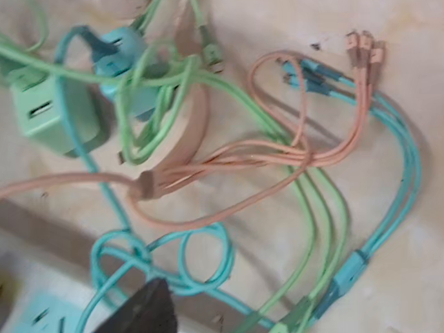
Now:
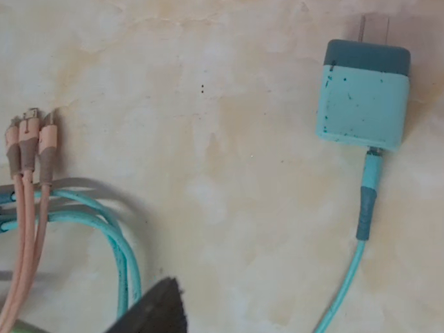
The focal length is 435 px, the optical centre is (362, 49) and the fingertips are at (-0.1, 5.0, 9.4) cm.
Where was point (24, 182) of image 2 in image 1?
[362, 77]
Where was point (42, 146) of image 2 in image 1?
[373, 60]
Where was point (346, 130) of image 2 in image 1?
out of view
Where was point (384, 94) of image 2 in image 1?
out of view
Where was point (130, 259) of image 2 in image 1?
[418, 167]
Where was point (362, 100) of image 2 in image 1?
out of view
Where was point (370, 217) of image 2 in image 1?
out of view
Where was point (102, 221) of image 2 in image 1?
[401, 133]
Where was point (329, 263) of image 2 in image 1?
out of view
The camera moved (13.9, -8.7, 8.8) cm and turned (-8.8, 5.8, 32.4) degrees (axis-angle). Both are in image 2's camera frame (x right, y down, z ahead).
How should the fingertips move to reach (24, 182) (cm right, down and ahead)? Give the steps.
Same point in image 1: (362, 77)
Lens distortion: small
Corrected for the turn = (362, 77) rotated by (8.8, -5.8, -32.4) degrees = (317, 21)
Parallax in x = 317 - 24 = 293 px
Pixels from centre = 317 - 362 = -45 px
Depth = (focal length * move right - pixels from centre * move ahead) / parallax = (435 * 13.9 - (-45) * 8.8) / 293 = (6046.5 - (-396)) / 293 = 6442.5 / 293 = 22.0 cm
Right of the camera ≈ -17.1 cm
Down from the camera ≈ 6.3 cm
From the fingertips = (right, down, depth) - fingertips = (-17.1, 6.3, 22.0) - (-0.1, 5.0, 9.4) = (-17.0, 1.3, 12.6) cm
Between the fingers? no
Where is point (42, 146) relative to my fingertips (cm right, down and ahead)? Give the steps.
Same point in image 1: (373, 60)
Lens distortion: small
Corrected for the turn = (373, 60) rotated by (8.8, -5.8, -32.4) degrees = (317, 1)
Parallax in x = 317 - 42 = 275 px
Pixels from centre = 317 - 362 = -45 px
Depth = (focal length * move right - pixels from centre * move ahead) / parallax = (435 * 13.9 - (-45) * 8.8) / 275 = (6046.5 - (-396)) / 275 = 6442.5 / 275 = 23.4 cm
Right of the camera ≈ -17.2 cm
Down from the camera ≈ 4.9 cm
From the fingertips = (right, down, depth) - fingertips = (-17.2, 4.9, 23.4) - (-0.1, 5.0, 9.4) = (-17.1, -0.1, 14.0) cm
Between the fingers? no
